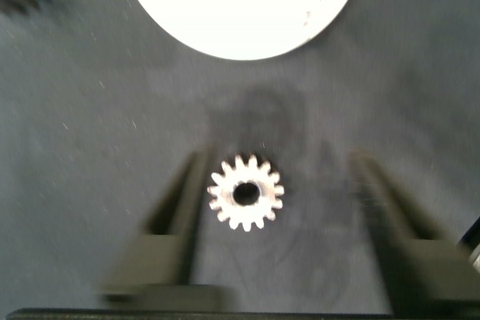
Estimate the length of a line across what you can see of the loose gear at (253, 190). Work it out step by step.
True span ≈ 4.2 cm
Opposite edges: (210, 201), (277, 184)
Span in pixels = √((277 − 210)² + (201 − 184)²) = 69 px
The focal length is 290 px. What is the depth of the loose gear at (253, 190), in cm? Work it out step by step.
Distance from the camera = focal length × true span / span in pixels = 290 × 4.2 / 69 = 17.7 cm
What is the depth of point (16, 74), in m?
0.16
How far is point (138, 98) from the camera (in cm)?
17.0
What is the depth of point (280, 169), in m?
0.18
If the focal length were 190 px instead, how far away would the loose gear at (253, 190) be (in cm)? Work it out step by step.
Distance from the camera = focal length × true span / span in pixels = 190 × 4.2 / 69 = 11.6 cm
